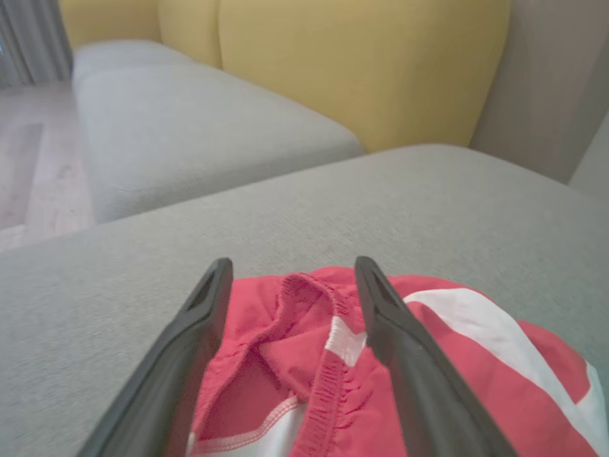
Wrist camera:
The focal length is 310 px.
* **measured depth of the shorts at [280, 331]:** 19.3 centimeters
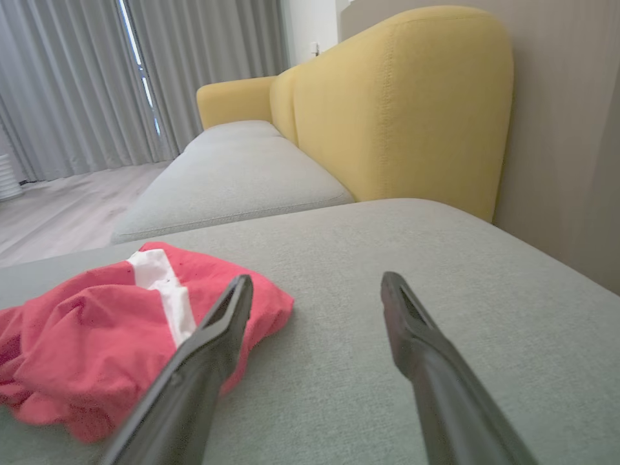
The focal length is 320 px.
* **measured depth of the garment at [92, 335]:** 19.7 centimeters
